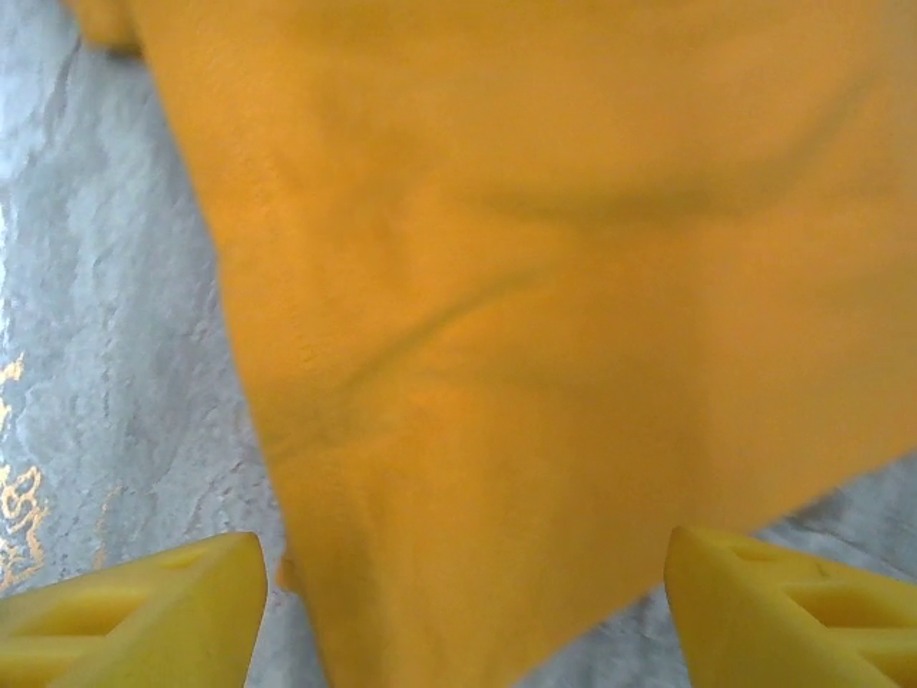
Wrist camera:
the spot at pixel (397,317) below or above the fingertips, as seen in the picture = above
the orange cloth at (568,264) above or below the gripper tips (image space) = above
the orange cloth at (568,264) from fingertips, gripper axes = 3.4 cm to the right, 1.8 cm up, 10.5 cm forward
